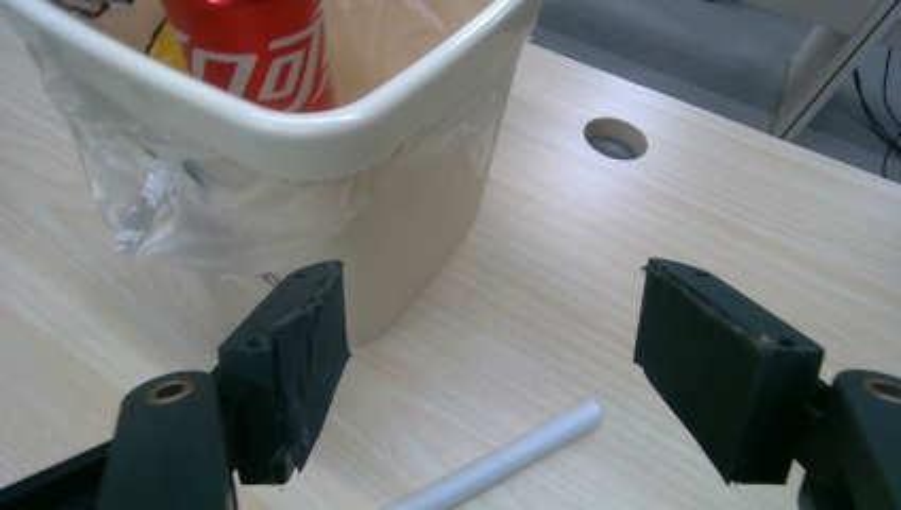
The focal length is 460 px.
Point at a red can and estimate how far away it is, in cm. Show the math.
Pixel: (251, 39)
Opposite edges: (185, 56), (326, 56)
Span in pixels = 326 - 185 = 141 px
Actual span ≈ 5.1 cm
Depth = focal length * actual span / span in pixels = 460 * 5.1 / 141 = 16.6 cm
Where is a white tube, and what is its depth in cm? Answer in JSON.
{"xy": [451, 489], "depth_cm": 20.5}
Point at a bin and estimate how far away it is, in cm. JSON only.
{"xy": [243, 188], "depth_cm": 13.9}
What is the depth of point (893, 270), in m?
0.30
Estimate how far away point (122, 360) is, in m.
0.23
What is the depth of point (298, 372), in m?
0.07
